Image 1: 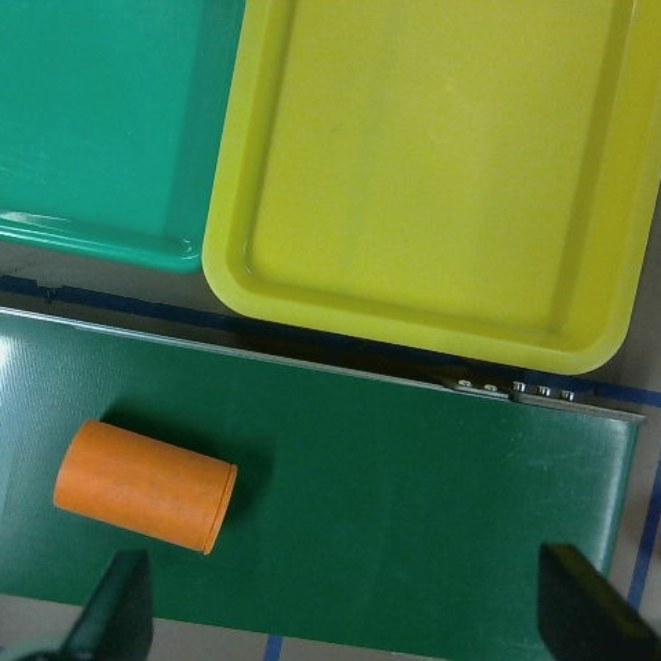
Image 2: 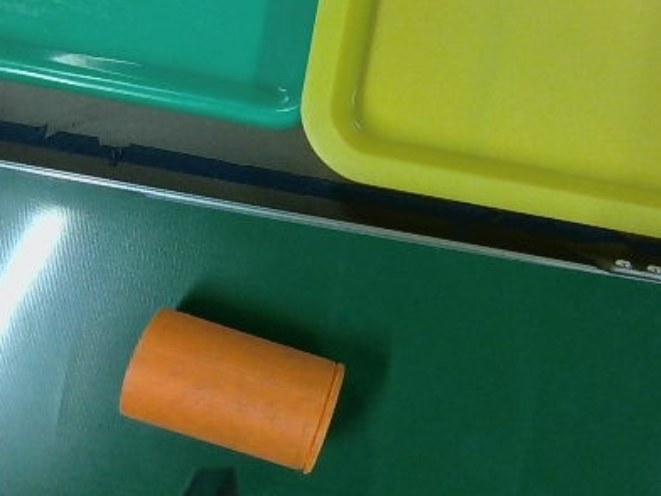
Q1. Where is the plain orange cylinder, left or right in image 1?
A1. left

